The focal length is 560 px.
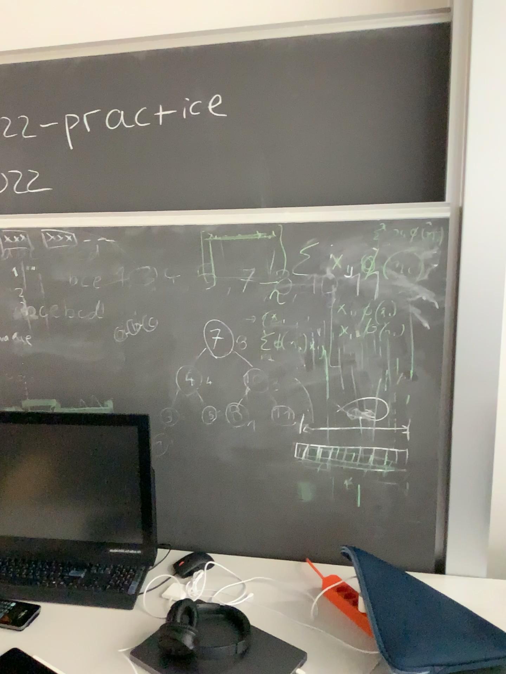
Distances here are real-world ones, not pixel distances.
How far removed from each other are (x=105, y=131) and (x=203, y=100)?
11.3 inches

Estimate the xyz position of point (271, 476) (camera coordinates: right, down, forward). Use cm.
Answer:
(5, 39, 150)

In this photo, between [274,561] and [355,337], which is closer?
[355,337]

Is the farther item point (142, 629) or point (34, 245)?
point (34, 245)

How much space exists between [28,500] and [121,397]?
0.34 metres

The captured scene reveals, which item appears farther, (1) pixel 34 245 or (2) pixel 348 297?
(1) pixel 34 245

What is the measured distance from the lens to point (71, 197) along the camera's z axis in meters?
1.59

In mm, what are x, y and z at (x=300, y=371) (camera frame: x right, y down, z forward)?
(124, 107, 1432)

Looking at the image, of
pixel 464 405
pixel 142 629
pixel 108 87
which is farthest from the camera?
pixel 108 87

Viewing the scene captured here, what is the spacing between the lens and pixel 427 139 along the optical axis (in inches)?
53.8

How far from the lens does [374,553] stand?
1.49m

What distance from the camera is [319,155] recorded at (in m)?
1.43

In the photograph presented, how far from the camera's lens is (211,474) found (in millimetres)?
1542

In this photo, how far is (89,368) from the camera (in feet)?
5.10

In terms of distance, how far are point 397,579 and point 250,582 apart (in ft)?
1.32

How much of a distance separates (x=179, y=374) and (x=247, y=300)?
0.28 meters

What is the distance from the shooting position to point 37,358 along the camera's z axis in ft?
5.20

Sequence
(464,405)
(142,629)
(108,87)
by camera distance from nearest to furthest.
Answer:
(142,629), (464,405), (108,87)

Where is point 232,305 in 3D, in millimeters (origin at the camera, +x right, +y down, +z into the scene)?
(-51, -62, 1434)

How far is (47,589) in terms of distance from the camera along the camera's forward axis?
1389 millimetres

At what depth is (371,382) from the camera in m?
1.40

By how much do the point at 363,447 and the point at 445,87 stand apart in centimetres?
90

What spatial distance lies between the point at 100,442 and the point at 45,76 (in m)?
1.01
